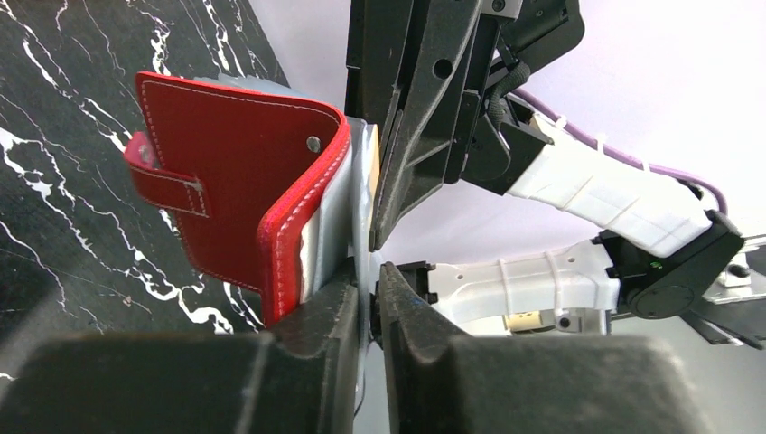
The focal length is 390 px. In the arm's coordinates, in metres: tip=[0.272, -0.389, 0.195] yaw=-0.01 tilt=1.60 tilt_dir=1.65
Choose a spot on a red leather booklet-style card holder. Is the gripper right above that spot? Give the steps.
Red leather booklet-style card holder: at (235, 157)
Spot straight below the gripper: (31, 344)
Gap right in the picture ≈ -0.047 m, after correcting for the viewing angle (in raw pixels, the point is right of the landing spot)
Gap up in the picture ≈ 0.026 m
Picture right, in the arm's axes = (cos(yaw), sin(yaw)) = (cos(-0.01), sin(-0.01)) = (1.000, -0.010)
Picture up, in the arm's axes = (-sin(yaw), cos(yaw)) = (0.010, 1.000)
Move = gap right · picture right + gap up · picture up = -0.047 · (1.000, -0.010) + 0.026 · (0.010, 1.000) = (-0.047, 0.026) m
Target = tip + move = (0.272, -0.389) + (-0.047, 0.026) = (0.225, -0.363) m
Length of the move = √((-0.047)² + 0.026²) = 0.054 m
Lined up (within 0.02 m)? 0.054 ≥ 0.02, so no
